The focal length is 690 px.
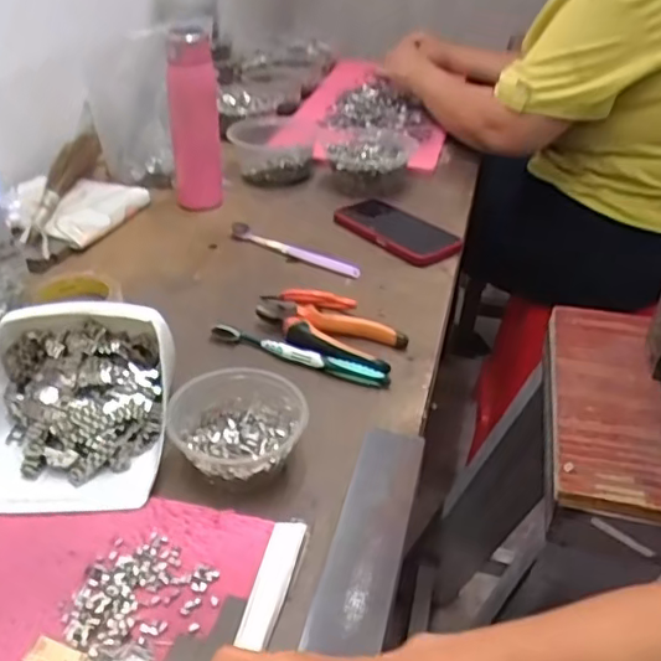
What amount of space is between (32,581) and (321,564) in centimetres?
19.4

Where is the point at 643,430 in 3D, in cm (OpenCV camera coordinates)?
(28.4, 9.2, 64.3)

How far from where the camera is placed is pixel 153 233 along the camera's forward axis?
33.70 inches

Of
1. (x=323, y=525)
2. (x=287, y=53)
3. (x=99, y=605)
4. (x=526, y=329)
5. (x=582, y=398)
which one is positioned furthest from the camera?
(x=287, y=53)

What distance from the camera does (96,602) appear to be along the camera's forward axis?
428 millimetres

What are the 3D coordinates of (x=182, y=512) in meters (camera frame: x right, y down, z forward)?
(-0.107, 0.132, 0.493)

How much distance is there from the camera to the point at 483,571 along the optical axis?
114.6 cm

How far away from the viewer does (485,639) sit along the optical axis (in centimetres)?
36.1

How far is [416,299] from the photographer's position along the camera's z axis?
757mm

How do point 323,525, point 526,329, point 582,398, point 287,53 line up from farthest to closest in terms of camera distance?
point 287,53 → point 526,329 → point 582,398 → point 323,525

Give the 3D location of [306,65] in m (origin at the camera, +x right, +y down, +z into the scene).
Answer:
(-0.051, -0.556, 1.474)

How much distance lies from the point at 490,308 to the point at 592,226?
0.61 m

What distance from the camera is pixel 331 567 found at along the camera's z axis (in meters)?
0.47

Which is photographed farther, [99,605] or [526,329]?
[526,329]

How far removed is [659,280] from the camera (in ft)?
4.33

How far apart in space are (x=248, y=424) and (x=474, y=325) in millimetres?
1399

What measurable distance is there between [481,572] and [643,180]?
0.68 m

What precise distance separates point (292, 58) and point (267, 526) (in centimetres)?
120.8

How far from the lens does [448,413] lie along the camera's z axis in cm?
168.2

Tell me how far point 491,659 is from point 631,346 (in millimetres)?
494

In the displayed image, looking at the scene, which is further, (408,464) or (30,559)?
(408,464)

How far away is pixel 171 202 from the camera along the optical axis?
95.3 cm
